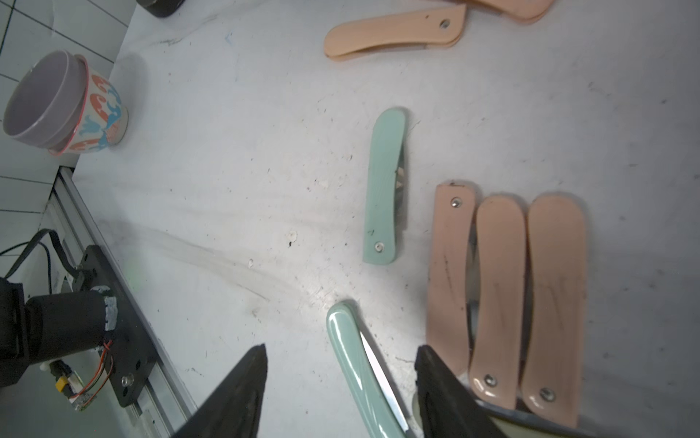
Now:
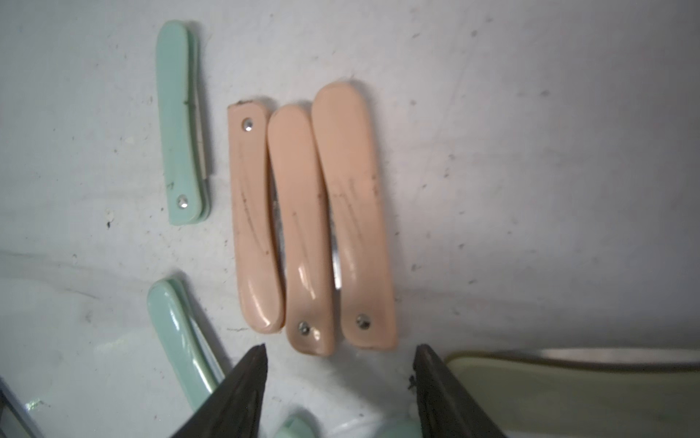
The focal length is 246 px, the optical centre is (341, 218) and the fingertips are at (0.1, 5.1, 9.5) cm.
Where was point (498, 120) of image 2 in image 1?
out of view
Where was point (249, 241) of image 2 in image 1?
[445, 295]
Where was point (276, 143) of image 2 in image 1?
[486, 225]
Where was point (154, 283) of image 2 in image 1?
[331, 303]
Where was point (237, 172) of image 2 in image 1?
[442, 237]
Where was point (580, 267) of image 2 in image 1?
out of view
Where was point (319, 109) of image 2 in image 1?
[538, 213]
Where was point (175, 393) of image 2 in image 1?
[331, 397]
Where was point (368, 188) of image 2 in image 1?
[579, 290]
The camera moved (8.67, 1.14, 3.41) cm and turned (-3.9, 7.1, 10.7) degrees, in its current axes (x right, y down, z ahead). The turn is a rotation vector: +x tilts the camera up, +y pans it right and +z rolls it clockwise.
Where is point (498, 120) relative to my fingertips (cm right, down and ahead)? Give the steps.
Same point in image 1: out of view, so can't triangulate
Depth ≈ 8.7 cm
Right of the camera ≈ 5.6 cm
Down from the camera ≈ -3.2 cm
From the fingertips = (right, down, depth) - fingertips = (5.6, -3.2, 8.7) - (0.1, 5.1, 9.5) = (5.5, -8.3, -0.8) cm
If I closed now, would that point be between the fingertips? no
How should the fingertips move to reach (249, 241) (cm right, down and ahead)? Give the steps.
Same point in image 1: (445, 295)
Lens distortion: small
Corrected for the turn = (445, 295) rotated by (3.9, -7.1, -10.7) degrees = (420, 258)
Shift in x = 420 - 249 = 171 px
Pixels from centre = 420 - 341 = 79 px
Depth = (focal length × move right - pixels from centre × move ahead) / shift = (246 × 8.67 - 79 × 3.41) / 171 = (2132.82 - 269.39) / 171 = 1863.43 / 171 = 10.9 cm
Right of the camera = (x - centre x) × depth / focal length = (249 - 341) × 10.9 / 246 = -4.1 cm
Down from the camera = (y - centre y) × depth / focal length = (241 - 218) × 10.9 / 246 = 1.0 cm
From the fingertips = (right, down, depth) - fingertips = (-4.1, 1.0, 10.9) - (0.1, 5.1, 9.5) = (-4.2, -4.1, 1.4) cm
If I closed now, would that point be between the fingertips? no
